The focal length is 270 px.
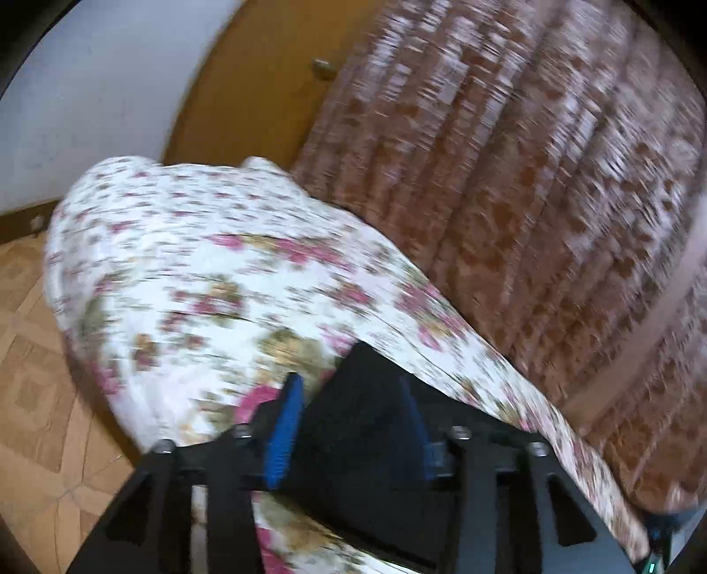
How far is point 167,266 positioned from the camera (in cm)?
23.1

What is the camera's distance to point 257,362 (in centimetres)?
21.8

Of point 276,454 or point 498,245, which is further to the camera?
point 498,245

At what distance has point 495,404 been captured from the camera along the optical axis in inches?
15.19

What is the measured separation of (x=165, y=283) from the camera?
21.5 centimetres

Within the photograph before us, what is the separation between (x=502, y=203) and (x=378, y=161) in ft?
1.03

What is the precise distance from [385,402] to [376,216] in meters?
0.55

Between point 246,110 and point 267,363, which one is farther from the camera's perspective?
point 246,110

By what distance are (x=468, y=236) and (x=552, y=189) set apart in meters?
0.24

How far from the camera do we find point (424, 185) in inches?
22.85

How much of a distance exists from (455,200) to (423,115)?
22.3cm

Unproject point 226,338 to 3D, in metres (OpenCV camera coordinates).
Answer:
(-0.107, 0.028, 0.217)

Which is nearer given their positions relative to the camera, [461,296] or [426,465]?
[426,465]

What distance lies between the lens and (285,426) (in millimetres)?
87

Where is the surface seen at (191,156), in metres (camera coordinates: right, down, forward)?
(-0.774, -0.733, 1.001)

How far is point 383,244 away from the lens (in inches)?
25.62

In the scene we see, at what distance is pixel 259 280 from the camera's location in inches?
12.11

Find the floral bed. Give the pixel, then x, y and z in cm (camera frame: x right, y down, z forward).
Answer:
[212, 274], at (-14.7, -3.5, 26.2)
